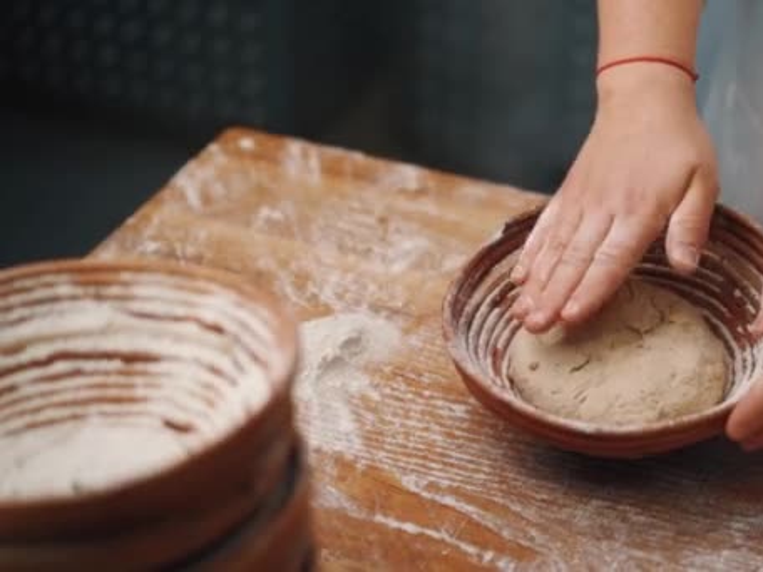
physical length of the red elastic bracelet at column 651, row 61 ... 64 mm
the raw dough at column 624, row 362 long side ... 126 mm
the round banneton basket at column 705, row 290 camera distance ... 1014 mm
viewer distance to the red elastic bracelet at column 651, row 61 ... 1040 mm
3D dist the round banneton basket at column 705, row 290 to the red elastic bracelet at column 651, row 61 ... 150 mm
